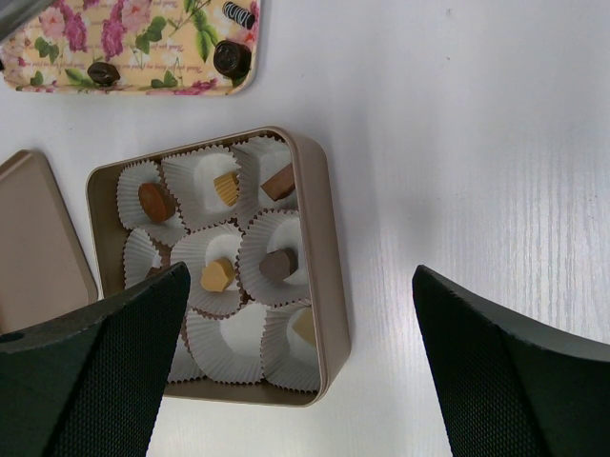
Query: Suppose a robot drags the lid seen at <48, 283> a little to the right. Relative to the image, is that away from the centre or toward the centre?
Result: Toward the centre.
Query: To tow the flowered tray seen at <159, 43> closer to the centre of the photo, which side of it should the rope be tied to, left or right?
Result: Right.
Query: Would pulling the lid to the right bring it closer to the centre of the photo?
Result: Yes.
